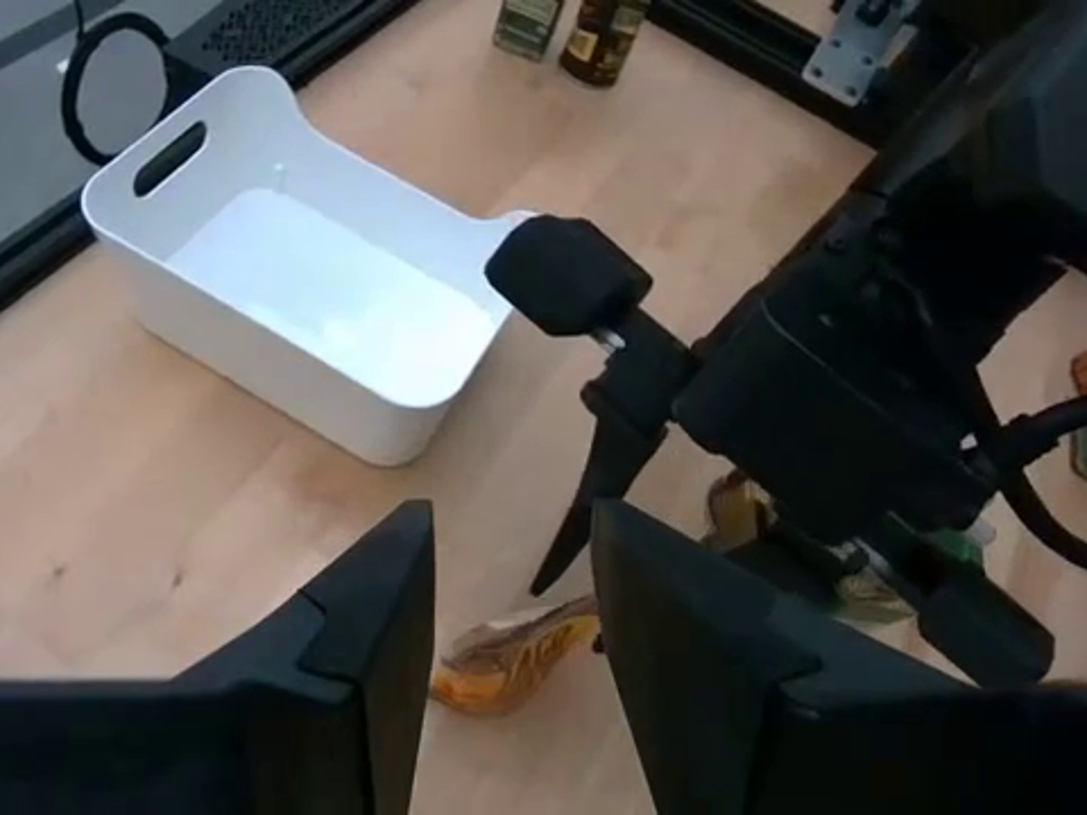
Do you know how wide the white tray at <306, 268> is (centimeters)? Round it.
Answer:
14 centimeters.
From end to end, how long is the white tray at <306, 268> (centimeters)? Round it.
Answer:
21 centimeters.
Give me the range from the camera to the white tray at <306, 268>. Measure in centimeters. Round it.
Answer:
43 centimeters.
